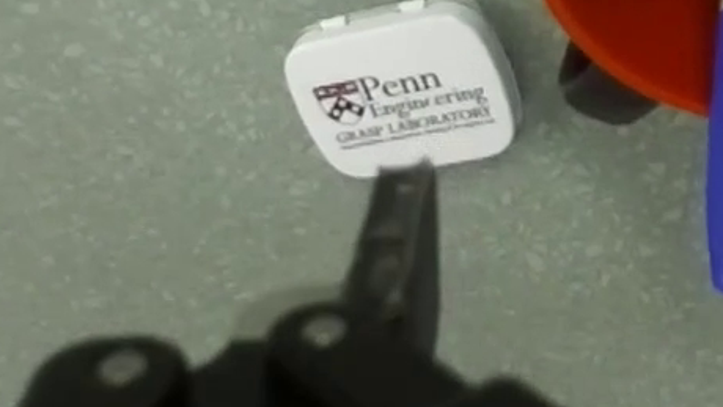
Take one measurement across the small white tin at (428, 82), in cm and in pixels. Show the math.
Physical size ≈ 6.2 cm
Opposite edges: (296, 107), (510, 68)
Size in pixels = √((510 − 296)² + (107 − 68)²) = 218 px
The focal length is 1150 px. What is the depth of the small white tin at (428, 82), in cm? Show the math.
Depth = focal length × physical size / size in pixels = 1150 × 6.2 / 218 = 32.7 cm
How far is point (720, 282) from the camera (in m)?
0.204
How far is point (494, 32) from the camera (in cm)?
31.2
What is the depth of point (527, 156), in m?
0.343
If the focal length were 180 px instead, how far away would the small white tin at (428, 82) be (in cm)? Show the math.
Depth = focal length × physical size / size in pixels = 180 × 6.2 / 218 = 5.1 cm
